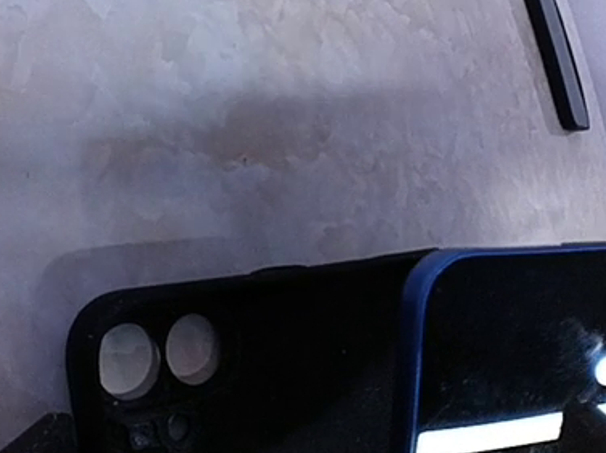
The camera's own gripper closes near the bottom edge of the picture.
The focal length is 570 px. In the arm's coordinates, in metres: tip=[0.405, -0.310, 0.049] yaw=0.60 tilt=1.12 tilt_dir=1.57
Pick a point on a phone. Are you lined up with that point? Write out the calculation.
Phone: at (520, 326)
Spot straight below the gripper: (193, 434)
Gap right in the picture ≈ 0.038 m
Gap up in the picture ≈ 0.021 m
Picture right, in the arm's axes = (cos(yaw), sin(yaw)) = (cos(0.60), sin(0.60)) = (0.825, 0.565)
Picture up, in the arm's axes = (-sin(yaw), cos(yaw)) = (-0.565, 0.825)
Move = gap right * picture right + gap up * picture up = 0.038 * (0.825, 0.565) + 0.021 * (-0.565, 0.825) = (0.019, 0.039) m
Goal = tip + move = (0.405, -0.310) + (0.019, 0.039) = (0.424, -0.271) m
Distance to move = sqrt(0.019^2 + 0.039^2) = 0.043 m
Lined up (within 0.02 m)? 0.043 >= 0.02, so no
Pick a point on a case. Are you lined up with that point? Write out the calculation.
Case: at (262, 407)
Spot straight below the gripper: (193, 434)
Gap right in the picture ≈ 0.021 m
Gap up in the picture ≈ 0.006 m
Picture right, in the arm's axes = (cos(yaw), sin(yaw)) = (cos(0.60), sin(0.60)) = (0.825, 0.565)
Picture up, in the arm's axes = (-sin(yaw), cos(yaw)) = (-0.565, 0.825)
Move = gap right * picture right + gap up * picture up = 0.021 * (0.825, 0.565) + 0.006 * (-0.565, 0.825) = (0.014, 0.017) m
Goal = tip + move = (0.405, -0.310) + (0.014, 0.017) = (0.419, -0.293) m
Distance to move = sqrt(0.014^2 + 0.017^2) = 0.022 m
Lined up (within 0.02 m)? 0.022 >= 0.02, so no
